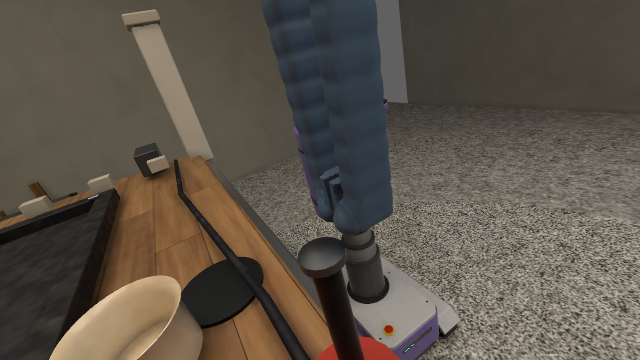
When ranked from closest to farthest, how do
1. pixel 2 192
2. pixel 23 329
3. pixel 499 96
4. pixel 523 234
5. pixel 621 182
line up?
pixel 23 329, pixel 523 234, pixel 621 182, pixel 2 192, pixel 499 96

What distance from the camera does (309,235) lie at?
2190 mm

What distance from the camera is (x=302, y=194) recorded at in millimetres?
2849

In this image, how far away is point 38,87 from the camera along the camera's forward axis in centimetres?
250.5

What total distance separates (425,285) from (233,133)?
2.78 m

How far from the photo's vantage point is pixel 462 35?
3.91 meters

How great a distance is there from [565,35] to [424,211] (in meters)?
2.70

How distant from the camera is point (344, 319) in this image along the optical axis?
0.802 feet

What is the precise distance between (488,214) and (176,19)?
11.075 feet

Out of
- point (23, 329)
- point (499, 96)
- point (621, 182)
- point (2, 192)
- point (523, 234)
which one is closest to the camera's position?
point (23, 329)

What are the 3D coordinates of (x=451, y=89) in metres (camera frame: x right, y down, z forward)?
(2.056, -1.415, 4.379)

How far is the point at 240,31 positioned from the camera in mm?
3200

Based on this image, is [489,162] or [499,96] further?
[499,96]

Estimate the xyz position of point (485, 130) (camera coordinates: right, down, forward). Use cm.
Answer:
(192.5, -57.6, 325.8)

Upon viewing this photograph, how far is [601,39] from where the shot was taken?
2.78 metres

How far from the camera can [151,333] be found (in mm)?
478

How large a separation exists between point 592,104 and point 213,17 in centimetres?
420.8

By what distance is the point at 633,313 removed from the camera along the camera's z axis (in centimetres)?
117.5

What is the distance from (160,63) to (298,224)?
1501 mm

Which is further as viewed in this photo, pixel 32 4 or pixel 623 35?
pixel 623 35

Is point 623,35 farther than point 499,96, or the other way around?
point 499,96

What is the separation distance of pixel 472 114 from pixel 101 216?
4202 millimetres

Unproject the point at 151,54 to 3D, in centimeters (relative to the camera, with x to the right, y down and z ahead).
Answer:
(-79.9, -59.5, 132.8)
